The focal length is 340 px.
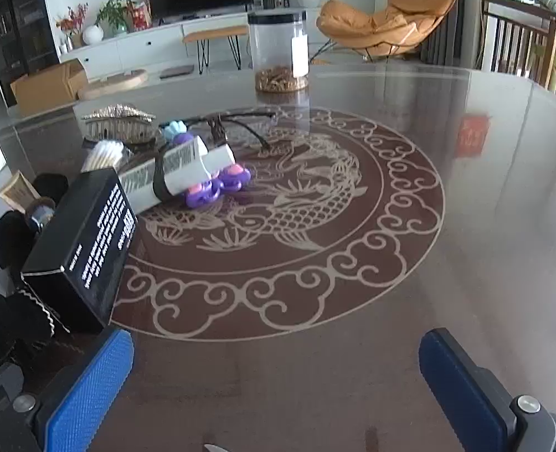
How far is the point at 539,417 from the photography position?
5.3 centimetres

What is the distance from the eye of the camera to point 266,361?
0.171 m

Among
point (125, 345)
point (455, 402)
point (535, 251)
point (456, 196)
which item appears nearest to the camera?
point (455, 402)

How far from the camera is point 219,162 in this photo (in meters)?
0.260

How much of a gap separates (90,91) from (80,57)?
0.511 metres

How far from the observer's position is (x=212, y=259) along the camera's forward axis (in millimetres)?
231

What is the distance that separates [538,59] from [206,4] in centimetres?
262.3

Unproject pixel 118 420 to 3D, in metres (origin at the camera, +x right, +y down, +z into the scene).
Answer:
(-0.084, 0.102, 0.145)

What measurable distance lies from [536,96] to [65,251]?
0.751 m

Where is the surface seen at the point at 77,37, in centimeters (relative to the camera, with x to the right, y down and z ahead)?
(-186.8, -178.2, 245.3)

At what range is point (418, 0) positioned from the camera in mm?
1845

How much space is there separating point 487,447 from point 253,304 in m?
0.157

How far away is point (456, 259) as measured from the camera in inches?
8.46

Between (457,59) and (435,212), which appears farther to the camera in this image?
(457,59)

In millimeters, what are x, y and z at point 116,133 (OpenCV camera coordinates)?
(-180, -104, 343)

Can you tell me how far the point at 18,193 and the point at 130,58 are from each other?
2903mm

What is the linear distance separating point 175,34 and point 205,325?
2913mm

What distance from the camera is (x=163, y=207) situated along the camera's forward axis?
28.0 cm

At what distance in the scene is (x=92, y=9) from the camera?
235.2 cm

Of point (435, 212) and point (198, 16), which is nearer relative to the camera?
point (435, 212)

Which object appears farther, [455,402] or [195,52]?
[195,52]

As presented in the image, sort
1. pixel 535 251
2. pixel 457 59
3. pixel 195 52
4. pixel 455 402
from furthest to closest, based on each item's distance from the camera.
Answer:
pixel 195 52 → pixel 457 59 → pixel 535 251 → pixel 455 402

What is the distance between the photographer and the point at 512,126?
0.381 metres
